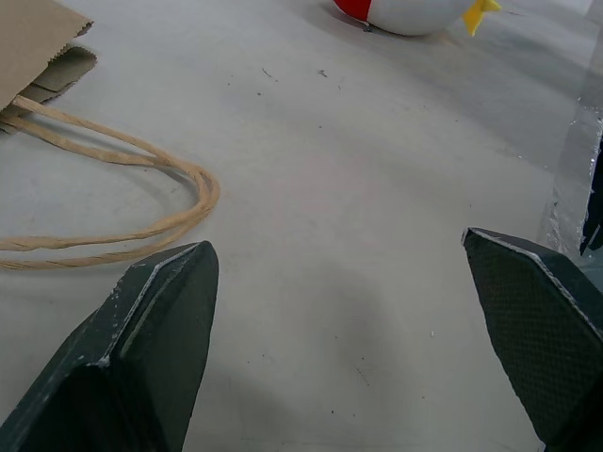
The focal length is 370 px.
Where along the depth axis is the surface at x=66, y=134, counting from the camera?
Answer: It's about 15.8 cm away.
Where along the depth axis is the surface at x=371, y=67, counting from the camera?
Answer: It's about 25.4 cm away.
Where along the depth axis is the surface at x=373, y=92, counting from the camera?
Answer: It's about 23.4 cm away.
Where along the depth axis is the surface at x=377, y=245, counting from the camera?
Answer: It's about 15.8 cm away.
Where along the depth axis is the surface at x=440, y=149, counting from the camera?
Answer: It's about 21.3 cm away.
